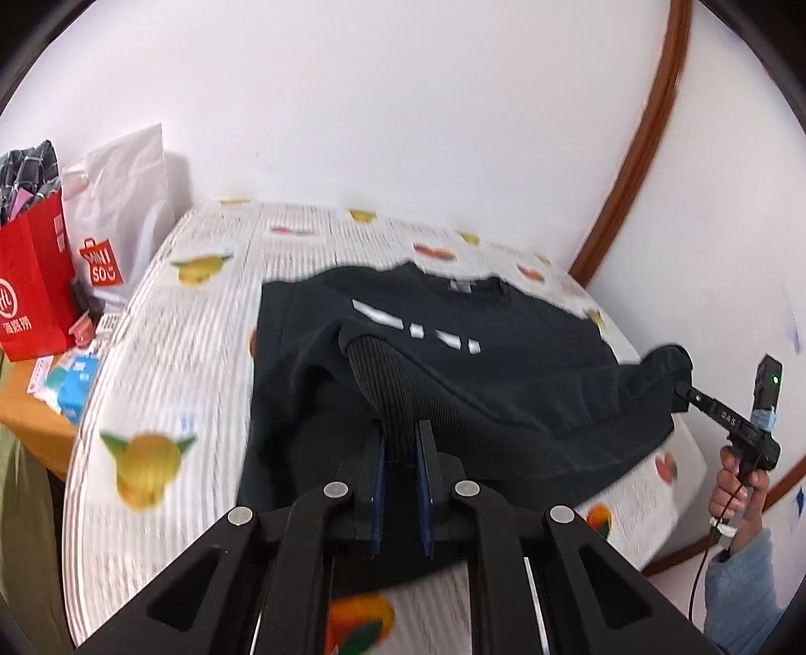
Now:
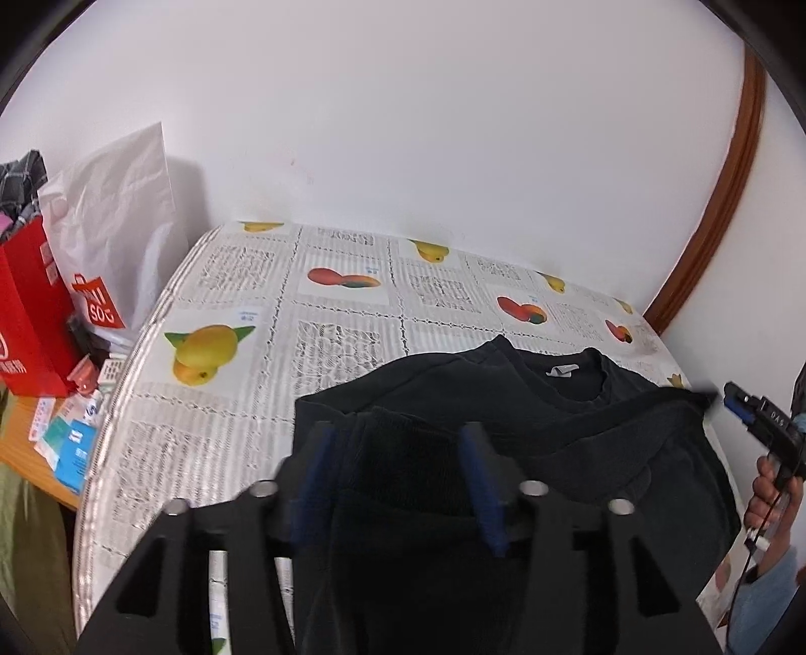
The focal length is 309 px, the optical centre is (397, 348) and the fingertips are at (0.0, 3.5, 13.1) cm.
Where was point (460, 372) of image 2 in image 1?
[373, 276]
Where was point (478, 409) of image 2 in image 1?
[388, 303]
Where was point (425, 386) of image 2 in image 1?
[348, 283]
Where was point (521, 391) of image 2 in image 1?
[424, 293]
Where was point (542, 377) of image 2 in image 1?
[444, 287]
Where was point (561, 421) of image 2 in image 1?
[460, 314]
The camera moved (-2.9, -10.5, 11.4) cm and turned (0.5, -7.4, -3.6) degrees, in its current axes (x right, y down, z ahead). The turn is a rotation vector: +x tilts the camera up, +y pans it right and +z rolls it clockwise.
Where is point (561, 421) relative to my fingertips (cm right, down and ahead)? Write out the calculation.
Same point in image 1: (460, 314)
Lens distortion: too large to triangulate
Depth by eye ≈ 24.6 cm
Right of the camera ≈ 14.8 cm
Down from the camera ≈ 6.6 cm
From the fingertips = (right, down, depth) − fingertips = (14.8, 6.6, 24.6) − (0.0, 3.5, 13.1) = (14.8, 3.1, 11.5) cm
Between the fingers? no
